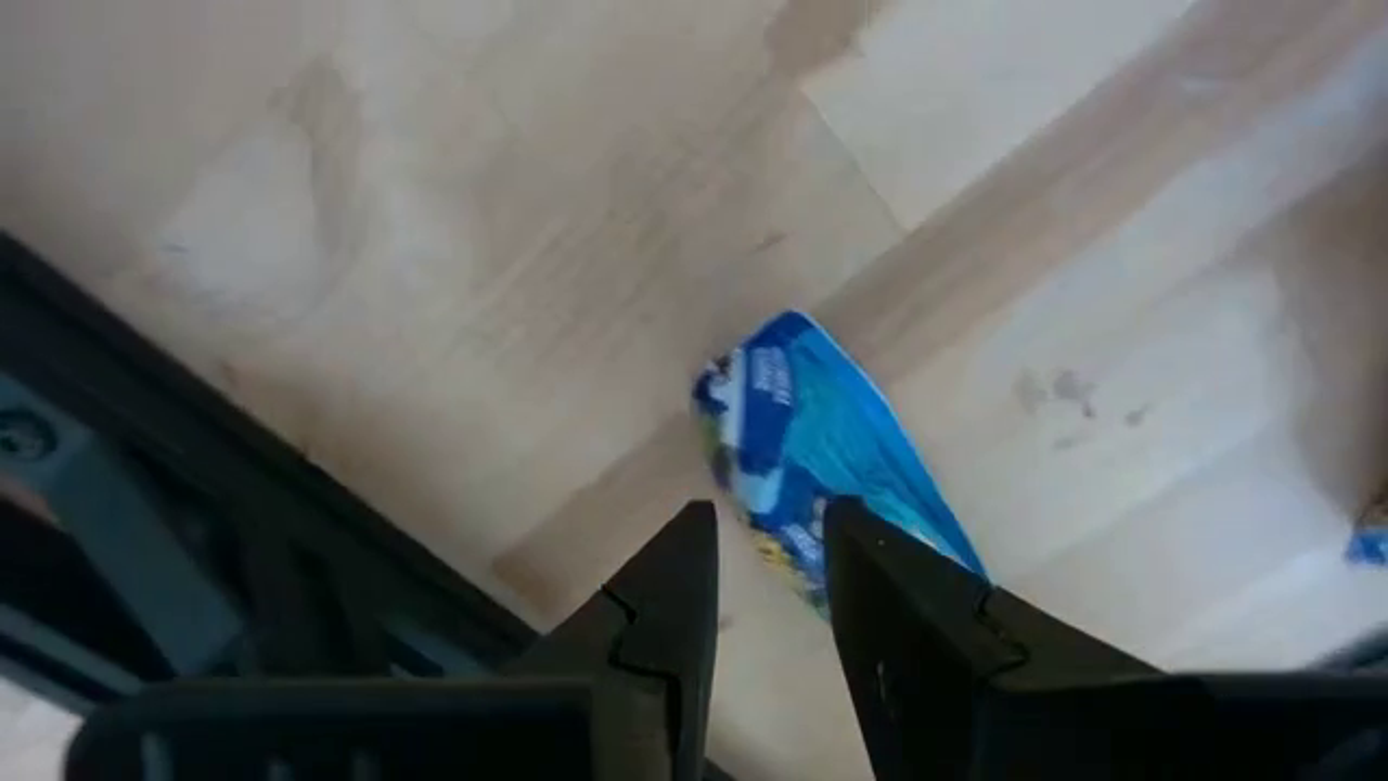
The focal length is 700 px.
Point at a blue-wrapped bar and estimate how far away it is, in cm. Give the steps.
Pixel: (836, 465)
Opposite edges: (749, 526), (905, 431)
Size in pixels = sqrt((905 - 749)**2 + (526 - 431)**2) = 183 px
Actual size ~ 4.1 cm
Depth = focal length * actual size / size in pixels = 700 * 4.1 / 183 = 15.7 cm
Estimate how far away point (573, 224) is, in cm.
14.1
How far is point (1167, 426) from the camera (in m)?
0.169
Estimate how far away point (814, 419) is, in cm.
15.0
